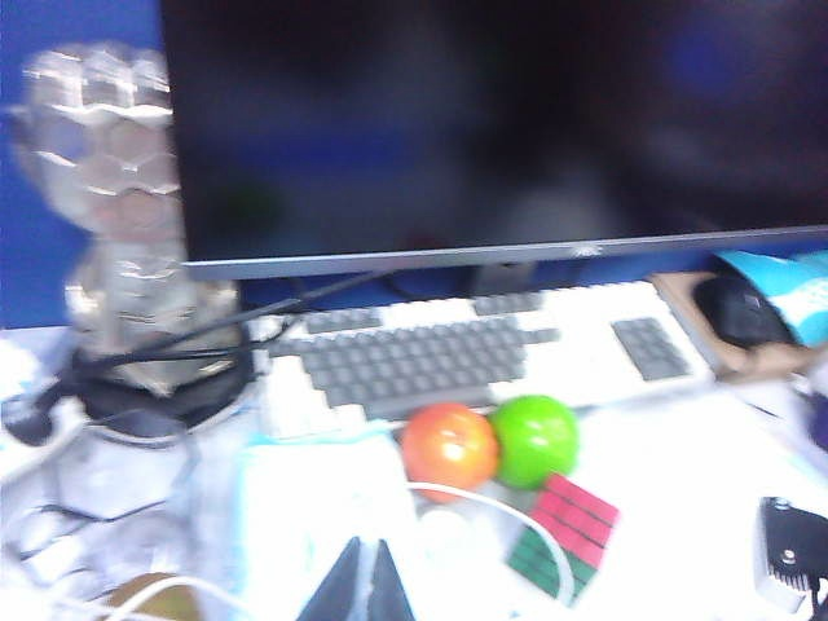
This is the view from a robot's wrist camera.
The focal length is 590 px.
How should I move, left or right, to get my gripper in line with the tissue pack at (317, 505)? Answer in a sentence.
To center on the tissue pack at (317, 505), the arm must translate left.
Estimate how much forward motion is left before the fingertips come level with the tissue pack at (317, 505). Answer in a sentence.
In the gripper's forward direction, the gap from the tips to the tissue pack at (317, 505) measures 227 mm.
